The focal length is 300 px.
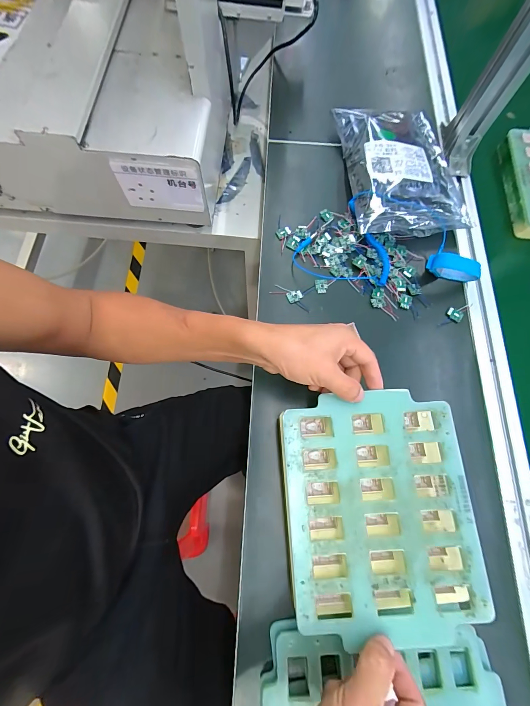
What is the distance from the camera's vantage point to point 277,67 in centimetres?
60.0

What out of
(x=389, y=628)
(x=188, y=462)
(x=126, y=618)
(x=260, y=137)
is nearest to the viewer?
(x=389, y=628)

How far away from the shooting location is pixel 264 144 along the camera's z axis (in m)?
0.626

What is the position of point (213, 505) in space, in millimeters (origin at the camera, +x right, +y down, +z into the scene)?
(-172, 510, 999)

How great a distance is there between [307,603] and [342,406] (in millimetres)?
183

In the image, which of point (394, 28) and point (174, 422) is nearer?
point (174, 422)

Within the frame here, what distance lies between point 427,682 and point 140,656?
0.353m

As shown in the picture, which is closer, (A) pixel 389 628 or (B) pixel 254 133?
(A) pixel 389 628

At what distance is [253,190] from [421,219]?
318 mm

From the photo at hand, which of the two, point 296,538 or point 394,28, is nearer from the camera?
point 296,538

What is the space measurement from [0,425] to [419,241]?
1.722 feet

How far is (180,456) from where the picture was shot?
0.502m

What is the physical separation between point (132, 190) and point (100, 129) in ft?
0.259

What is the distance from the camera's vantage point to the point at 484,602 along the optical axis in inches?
10.78

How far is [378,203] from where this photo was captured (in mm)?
422

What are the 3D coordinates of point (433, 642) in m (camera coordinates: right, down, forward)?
(0.148, 0.255, 0.264)

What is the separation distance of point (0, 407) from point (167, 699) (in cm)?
48.0

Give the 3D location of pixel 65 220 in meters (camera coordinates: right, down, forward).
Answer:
(-0.362, -0.241, 0.544)

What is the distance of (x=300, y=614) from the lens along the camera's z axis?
0.271m

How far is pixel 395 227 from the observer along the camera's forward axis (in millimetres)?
433

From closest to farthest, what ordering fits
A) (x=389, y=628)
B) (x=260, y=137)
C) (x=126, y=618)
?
(x=389, y=628)
(x=126, y=618)
(x=260, y=137)

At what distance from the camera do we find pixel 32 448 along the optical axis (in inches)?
9.33

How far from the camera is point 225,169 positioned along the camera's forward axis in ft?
1.934
